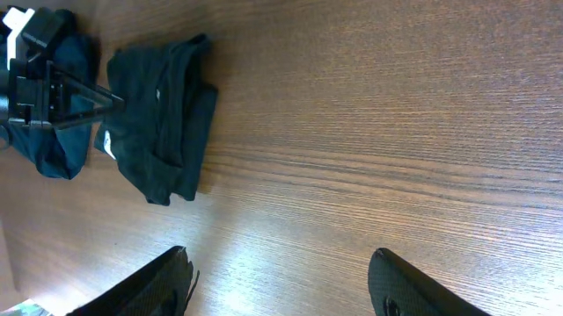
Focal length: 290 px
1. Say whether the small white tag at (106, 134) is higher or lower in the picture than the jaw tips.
higher
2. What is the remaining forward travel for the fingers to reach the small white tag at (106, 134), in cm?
28.8
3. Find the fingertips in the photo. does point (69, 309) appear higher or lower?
lower
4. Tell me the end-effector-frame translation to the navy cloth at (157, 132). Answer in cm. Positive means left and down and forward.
(14.7, 4.3, 24.8)
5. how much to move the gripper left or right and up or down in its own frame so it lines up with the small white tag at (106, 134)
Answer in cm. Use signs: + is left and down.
(23.5, 6.0)
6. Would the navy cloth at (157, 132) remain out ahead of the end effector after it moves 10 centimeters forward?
yes
